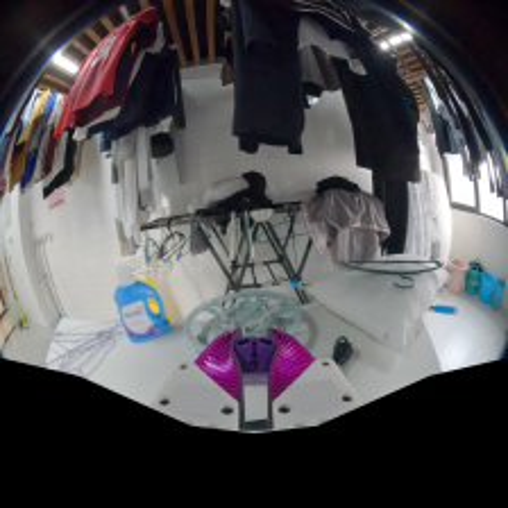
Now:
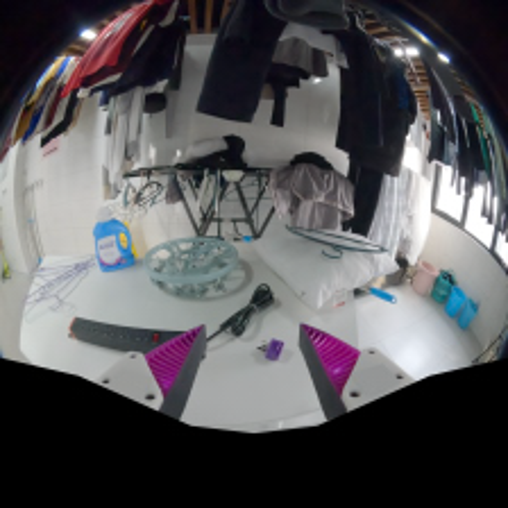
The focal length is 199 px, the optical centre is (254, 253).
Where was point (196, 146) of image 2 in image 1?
[215, 188]
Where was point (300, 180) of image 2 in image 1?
[333, 208]
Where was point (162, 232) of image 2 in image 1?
[190, 285]
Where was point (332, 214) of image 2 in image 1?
[369, 237]
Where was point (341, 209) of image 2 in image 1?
[377, 230]
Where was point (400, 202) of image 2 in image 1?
[425, 207]
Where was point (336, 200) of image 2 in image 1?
[371, 222]
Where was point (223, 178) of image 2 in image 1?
[251, 219]
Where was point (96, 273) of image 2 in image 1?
[125, 343]
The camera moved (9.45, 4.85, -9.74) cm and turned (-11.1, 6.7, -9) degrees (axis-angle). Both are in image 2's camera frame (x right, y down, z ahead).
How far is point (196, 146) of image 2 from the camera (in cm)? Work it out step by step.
Same point in image 1: (215, 188)
Lens distortion: too large to triangulate
Estimated depth ≈ 120.8 cm
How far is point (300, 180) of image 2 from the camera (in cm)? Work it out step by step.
Same point in image 1: (333, 208)
Lens distortion: too large to triangulate
Estimated depth ≈ 112.7 cm
